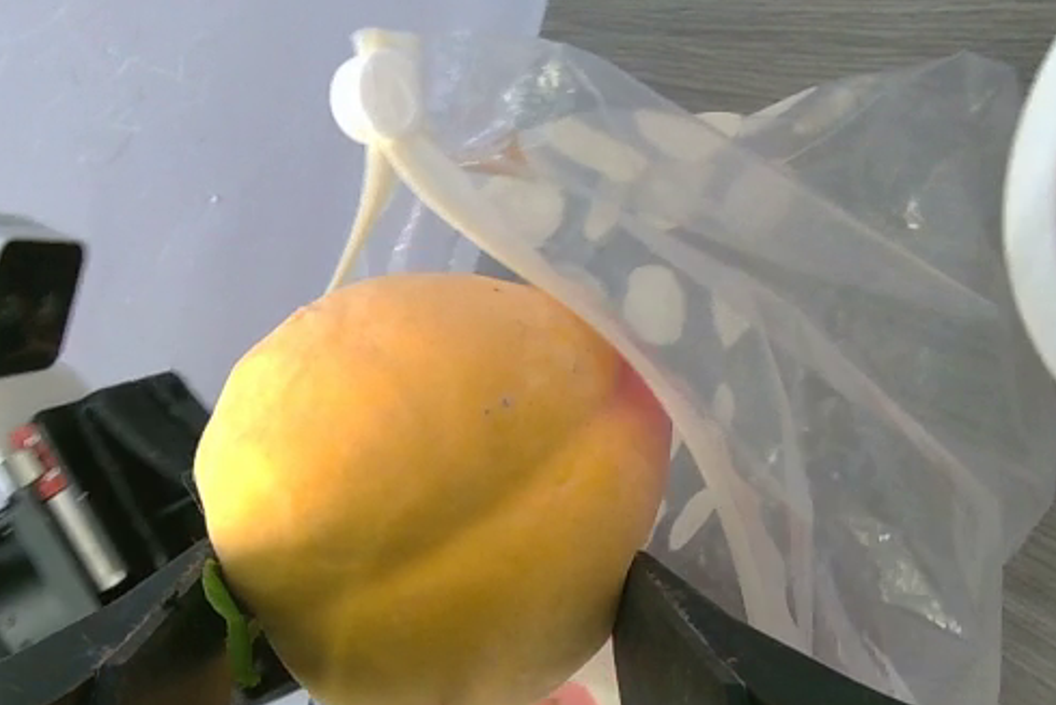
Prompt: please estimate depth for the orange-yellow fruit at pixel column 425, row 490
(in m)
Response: 0.115

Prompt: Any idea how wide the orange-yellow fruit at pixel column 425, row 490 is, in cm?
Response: 6.8

